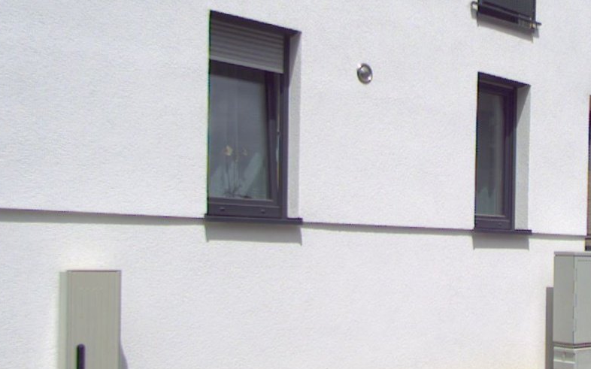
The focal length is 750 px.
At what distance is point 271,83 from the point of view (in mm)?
6775

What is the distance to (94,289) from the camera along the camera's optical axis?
5.29 m

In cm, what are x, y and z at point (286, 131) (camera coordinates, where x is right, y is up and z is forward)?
(-5, 43, 661)

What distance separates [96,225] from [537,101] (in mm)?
4846

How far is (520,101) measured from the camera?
26.6ft

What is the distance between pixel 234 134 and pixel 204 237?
103 centimetres

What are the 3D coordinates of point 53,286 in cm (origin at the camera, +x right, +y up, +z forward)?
(-164, -69, 548)

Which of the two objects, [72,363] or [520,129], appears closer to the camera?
[72,363]

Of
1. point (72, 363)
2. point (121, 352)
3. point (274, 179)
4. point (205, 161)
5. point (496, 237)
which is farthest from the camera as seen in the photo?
point (496, 237)

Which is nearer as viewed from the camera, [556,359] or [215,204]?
[215,204]

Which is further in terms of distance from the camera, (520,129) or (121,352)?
(520,129)

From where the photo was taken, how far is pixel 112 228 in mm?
5710

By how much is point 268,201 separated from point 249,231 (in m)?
0.44

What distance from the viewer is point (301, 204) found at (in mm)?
6473

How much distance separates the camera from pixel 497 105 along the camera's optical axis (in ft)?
27.4

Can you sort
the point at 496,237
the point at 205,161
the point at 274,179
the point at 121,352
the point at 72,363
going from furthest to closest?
the point at 496,237, the point at 274,179, the point at 205,161, the point at 121,352, the point at 72,363

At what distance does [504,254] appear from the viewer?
7.69m

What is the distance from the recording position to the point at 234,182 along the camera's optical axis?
660 centimetres

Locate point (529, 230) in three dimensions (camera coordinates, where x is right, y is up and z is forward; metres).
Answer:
(2.52, -0.46, 7.78)

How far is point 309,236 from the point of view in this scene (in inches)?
256

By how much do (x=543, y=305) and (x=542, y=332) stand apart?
294mm

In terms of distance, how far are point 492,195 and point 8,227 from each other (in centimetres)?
501

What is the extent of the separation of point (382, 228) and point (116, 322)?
2496 millimetres
